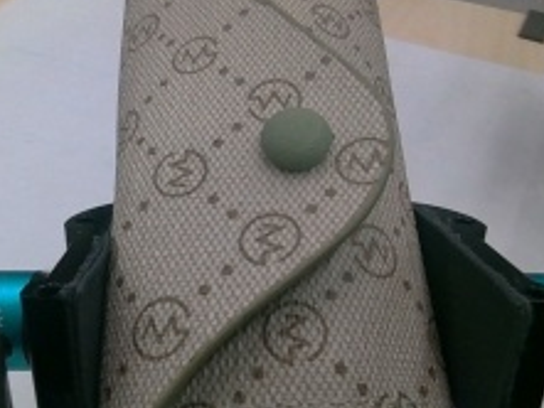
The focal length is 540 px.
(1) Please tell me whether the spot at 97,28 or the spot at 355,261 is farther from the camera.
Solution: spot at 97,28
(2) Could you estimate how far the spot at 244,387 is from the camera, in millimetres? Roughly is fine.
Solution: 75
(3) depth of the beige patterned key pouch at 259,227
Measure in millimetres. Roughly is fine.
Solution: 82
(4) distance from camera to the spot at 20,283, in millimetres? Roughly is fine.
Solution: 80
